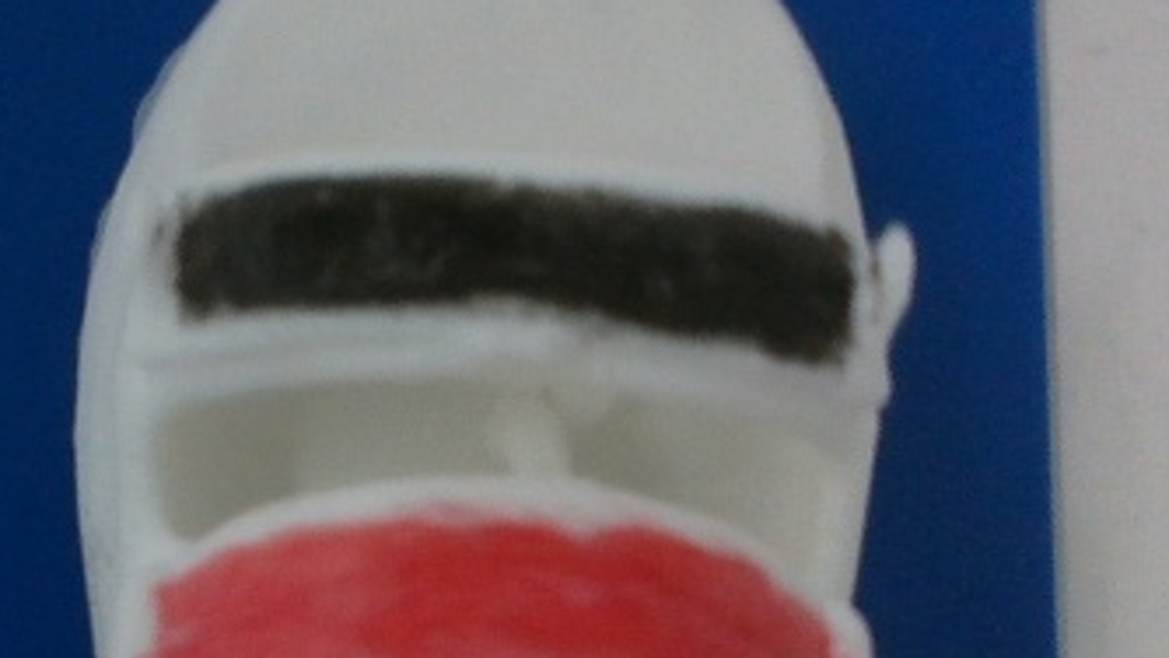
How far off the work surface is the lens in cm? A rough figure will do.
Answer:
about 14 centimetres
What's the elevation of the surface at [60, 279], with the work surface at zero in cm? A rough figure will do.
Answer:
about 0 centimetres
